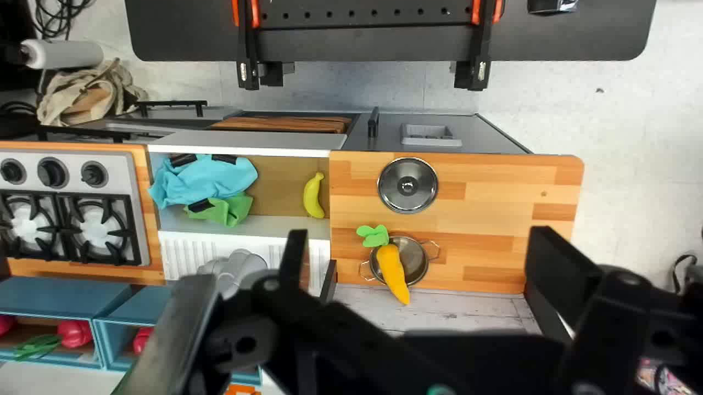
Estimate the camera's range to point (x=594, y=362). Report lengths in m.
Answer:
about 0.075m
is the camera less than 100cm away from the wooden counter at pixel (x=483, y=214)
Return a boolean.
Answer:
true
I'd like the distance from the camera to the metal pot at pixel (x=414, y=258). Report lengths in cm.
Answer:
about 67.9cm
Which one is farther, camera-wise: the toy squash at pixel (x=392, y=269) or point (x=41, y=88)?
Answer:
point (x=41, y=88)
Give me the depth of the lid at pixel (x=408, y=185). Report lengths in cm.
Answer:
about 64.6cm
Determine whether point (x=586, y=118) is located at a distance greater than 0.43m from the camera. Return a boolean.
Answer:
true
